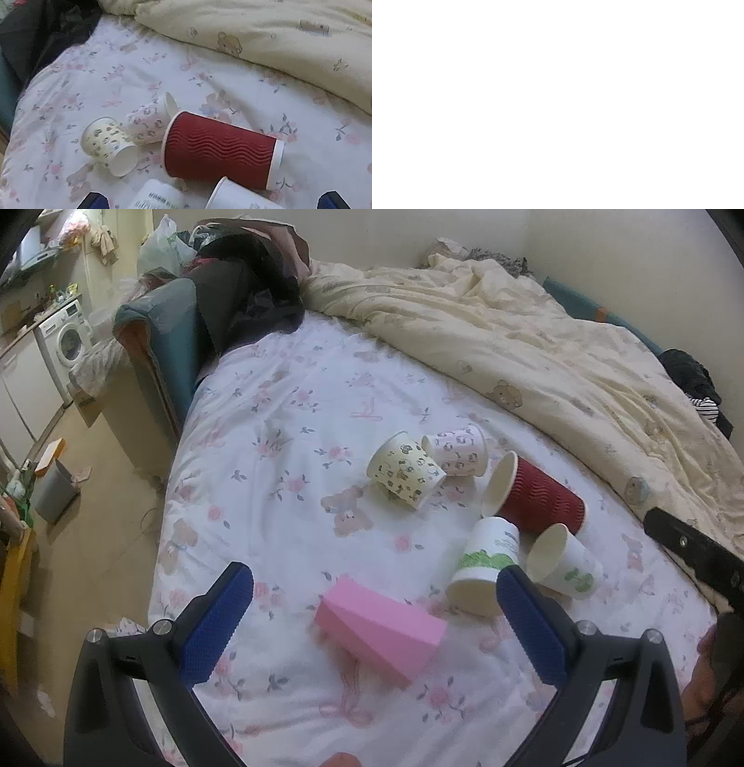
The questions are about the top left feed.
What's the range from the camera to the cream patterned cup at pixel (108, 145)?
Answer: 32.0 cm
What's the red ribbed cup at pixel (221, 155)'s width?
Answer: 6.9 cm
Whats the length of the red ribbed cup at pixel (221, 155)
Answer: 13.0 cm
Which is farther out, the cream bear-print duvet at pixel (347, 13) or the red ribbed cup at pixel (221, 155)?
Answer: the cream bear-print duvet
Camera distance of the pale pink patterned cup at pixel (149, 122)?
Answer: 34.2 cm
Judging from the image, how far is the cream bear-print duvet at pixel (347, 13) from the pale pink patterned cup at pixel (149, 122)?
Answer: 39.5 cm
